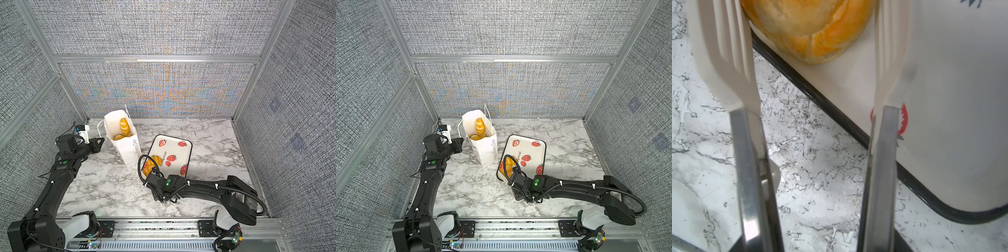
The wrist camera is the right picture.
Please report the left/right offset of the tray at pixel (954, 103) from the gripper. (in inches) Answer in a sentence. The lateral move that lines the hand up with the tray at pixel (954, 103) is 4.3 inches to the right.
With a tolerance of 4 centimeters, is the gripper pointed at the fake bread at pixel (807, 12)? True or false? False
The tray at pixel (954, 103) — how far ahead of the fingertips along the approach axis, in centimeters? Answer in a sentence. In the gripper's forward direction, the gap from the tips to the tray at pixel (954, 103) measures 6.3 centimeters.
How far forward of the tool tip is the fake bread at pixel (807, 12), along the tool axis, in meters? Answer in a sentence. The forward offset of the fake bread at pixel (807, 12) from the gripper's fingertips along the gripper's axis is 0.043 meters.
